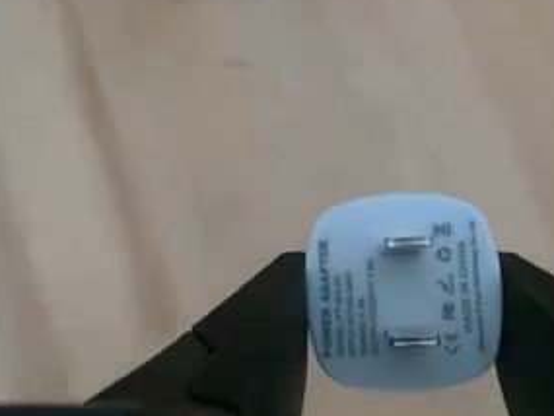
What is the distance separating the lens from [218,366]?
0.222 ft

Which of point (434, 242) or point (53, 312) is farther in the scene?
point (53, 312)

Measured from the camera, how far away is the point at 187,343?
0.241 feet

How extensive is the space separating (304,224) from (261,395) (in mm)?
165

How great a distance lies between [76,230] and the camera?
25.0 centimetres

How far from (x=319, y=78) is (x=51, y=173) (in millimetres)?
111

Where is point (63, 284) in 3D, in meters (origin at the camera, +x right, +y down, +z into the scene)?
(-0.080, 0.029, 0.249)

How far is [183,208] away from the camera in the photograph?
242 mm

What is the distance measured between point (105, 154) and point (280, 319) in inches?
7.27

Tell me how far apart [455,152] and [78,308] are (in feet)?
0.499

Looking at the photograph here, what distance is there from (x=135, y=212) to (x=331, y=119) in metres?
0.082

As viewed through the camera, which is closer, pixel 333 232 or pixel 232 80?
pixel 333 232

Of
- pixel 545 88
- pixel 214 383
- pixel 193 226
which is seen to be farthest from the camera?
pixel 193 226

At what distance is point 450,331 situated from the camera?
91 mm

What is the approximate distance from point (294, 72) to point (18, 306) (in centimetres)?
13.8

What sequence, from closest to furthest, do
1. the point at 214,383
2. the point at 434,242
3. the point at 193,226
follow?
the point at 214,383, the point at 434,242, the point at 193,226

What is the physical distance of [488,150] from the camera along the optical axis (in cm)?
22.1

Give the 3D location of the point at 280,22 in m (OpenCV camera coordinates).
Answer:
(0.002, -0.071, 0.239)

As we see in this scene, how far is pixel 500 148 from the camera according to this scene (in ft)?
0.722

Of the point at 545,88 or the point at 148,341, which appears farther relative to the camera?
the point at 148,341

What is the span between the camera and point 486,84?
222 millimetres

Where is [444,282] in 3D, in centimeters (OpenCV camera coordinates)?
(2.5, 1.1, 9.1)

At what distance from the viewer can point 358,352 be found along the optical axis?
93mm
